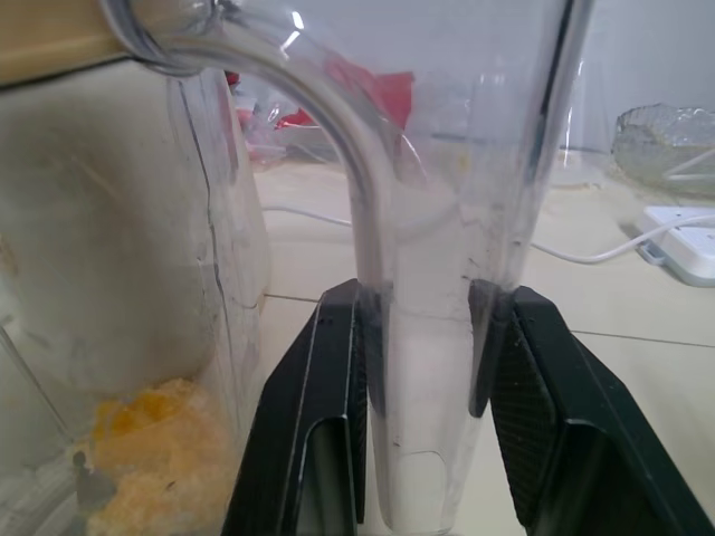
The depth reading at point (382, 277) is 7.6 cm.
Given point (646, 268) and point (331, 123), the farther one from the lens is point (646, 268).
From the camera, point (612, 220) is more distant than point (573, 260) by 6.2 cm.
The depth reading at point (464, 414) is 8.6 cm.
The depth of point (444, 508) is 10.6 cm.
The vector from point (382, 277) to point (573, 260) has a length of 29.4 cm.
